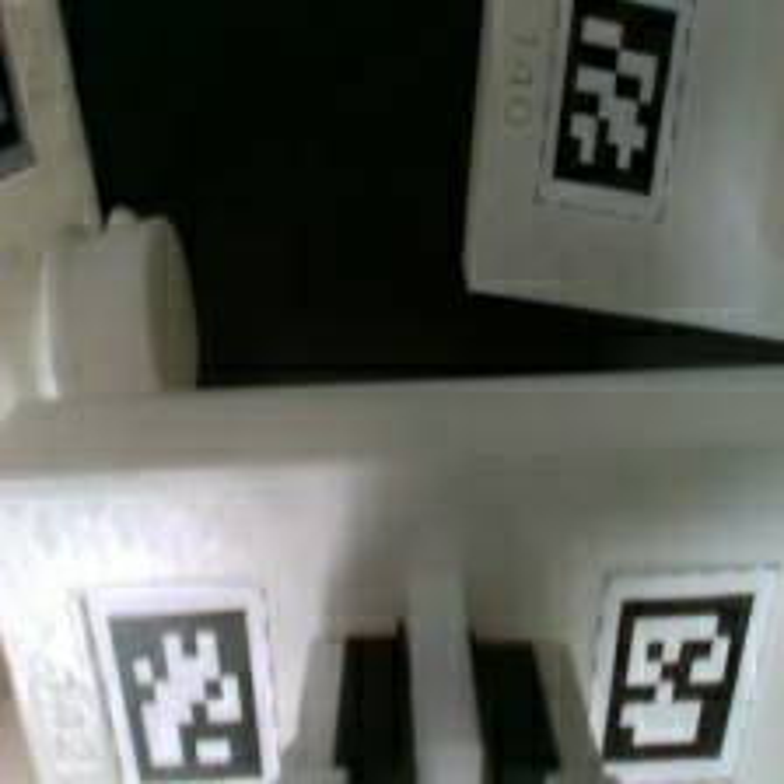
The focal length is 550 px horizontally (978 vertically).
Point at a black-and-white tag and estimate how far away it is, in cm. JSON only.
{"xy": [617, 68], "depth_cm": 10.6}
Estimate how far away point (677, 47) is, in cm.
10.5
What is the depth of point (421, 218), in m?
0.124
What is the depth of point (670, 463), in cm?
7.1
